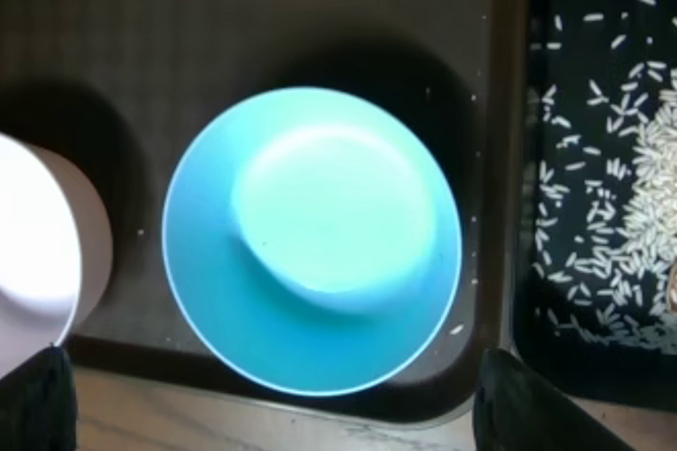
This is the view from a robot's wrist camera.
[request] Does the width of the light blue bowl at (310, 218) fall short of 90 millimeters?
Options: No | Yes
[reply] No
[request] To bring the black tray at (134, 39) to the light blue bowl at (310, 218), is the motion to the right or to the left in the image?
Options: left | right
[reply] right
[request] In the photo, compared with the black tray at (134, 39), is the light blue bowl at (310, 218) down or up?
Options: up | down
[reply] down
